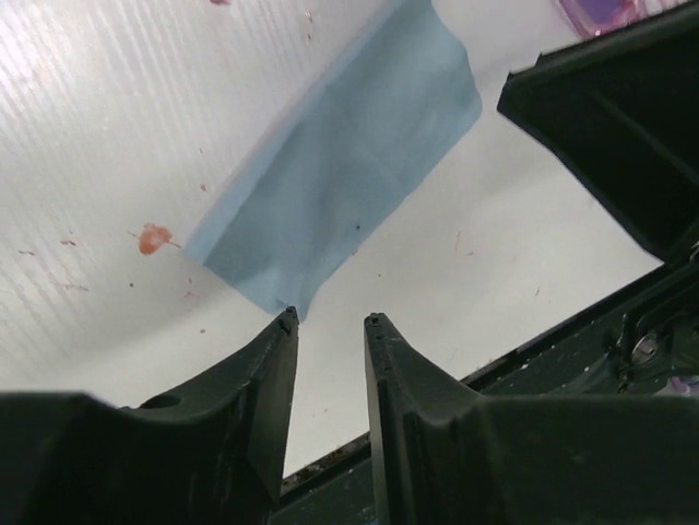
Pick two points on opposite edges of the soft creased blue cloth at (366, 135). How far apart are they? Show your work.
True size ≈ 14.2 cm
Opposite edges: (234, 287), (453, 36)
Size in the image = √((453 - 234)² + (287 - 36)²) = 333 px
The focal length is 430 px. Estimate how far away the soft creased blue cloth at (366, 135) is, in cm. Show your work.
Depth = focal length × true size / size in the image = 430 × 14.2 / 333 = 18.3 cm
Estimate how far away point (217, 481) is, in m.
0.06
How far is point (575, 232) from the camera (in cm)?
25.9
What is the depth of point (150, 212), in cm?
16.0
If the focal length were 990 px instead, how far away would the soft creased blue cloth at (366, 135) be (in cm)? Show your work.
Depth = focal length × true size / size in the image = 990 × 14.2 / 333 = 42.2 cm
